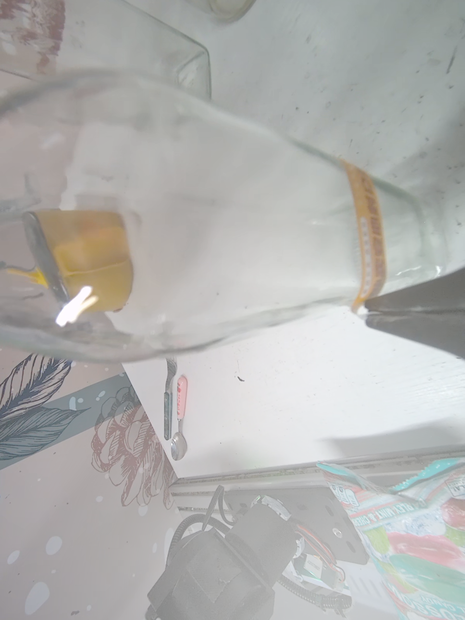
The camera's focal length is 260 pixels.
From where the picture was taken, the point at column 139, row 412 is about 0.609 m away.
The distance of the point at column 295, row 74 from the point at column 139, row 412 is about 0.636 m.
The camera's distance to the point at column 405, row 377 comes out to 0.201 m.
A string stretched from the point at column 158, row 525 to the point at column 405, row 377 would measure 0.565 m.
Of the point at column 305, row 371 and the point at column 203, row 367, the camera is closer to the point at column 305, row 371.
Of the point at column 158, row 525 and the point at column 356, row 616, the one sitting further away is the point at column 158, row 525.
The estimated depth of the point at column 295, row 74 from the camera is 0.205 m.
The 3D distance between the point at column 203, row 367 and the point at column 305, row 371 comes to 0.158 m.
